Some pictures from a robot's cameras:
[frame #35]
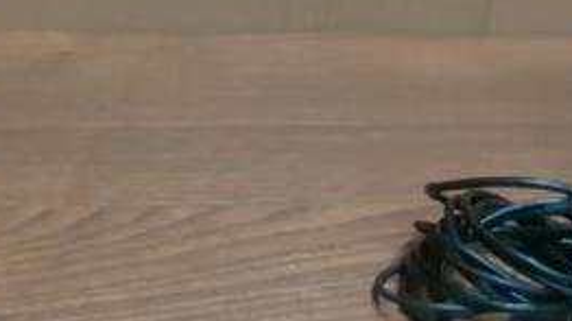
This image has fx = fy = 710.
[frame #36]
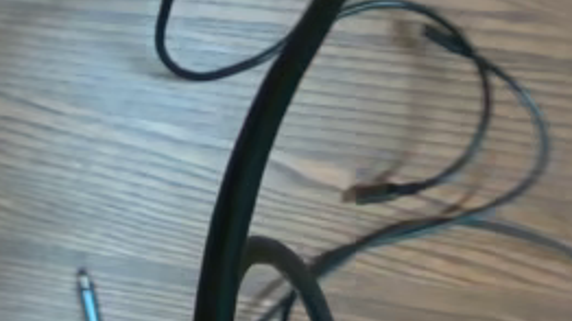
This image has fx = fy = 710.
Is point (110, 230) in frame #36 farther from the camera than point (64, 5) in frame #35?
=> no
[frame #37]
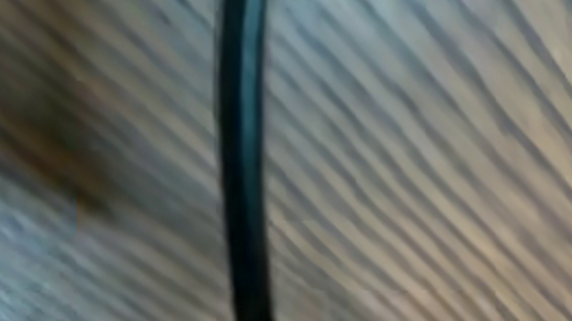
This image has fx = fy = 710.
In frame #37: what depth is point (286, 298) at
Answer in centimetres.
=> 13.2 cm
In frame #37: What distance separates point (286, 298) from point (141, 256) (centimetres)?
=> 2.9 cm
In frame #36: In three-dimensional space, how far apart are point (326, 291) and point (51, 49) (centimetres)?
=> 20.5 cm
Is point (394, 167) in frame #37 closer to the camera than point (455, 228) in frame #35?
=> yes
